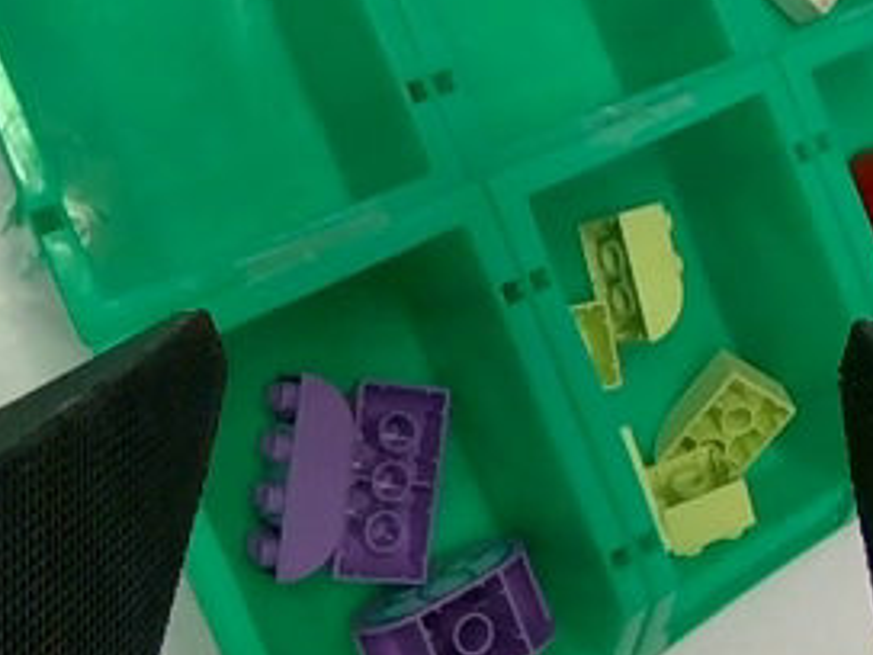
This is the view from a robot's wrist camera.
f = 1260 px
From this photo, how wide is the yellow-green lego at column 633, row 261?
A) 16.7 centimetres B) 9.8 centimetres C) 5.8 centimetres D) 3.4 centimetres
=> D) 3.4 centimetres
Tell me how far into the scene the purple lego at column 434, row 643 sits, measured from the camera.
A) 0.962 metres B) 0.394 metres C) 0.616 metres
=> B) 0.394 metres
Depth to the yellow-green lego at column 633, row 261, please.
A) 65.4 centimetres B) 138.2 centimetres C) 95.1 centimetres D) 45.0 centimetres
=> D) 45.0 centimetres
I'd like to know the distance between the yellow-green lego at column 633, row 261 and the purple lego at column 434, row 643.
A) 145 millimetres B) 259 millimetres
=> A) 145 millimetres
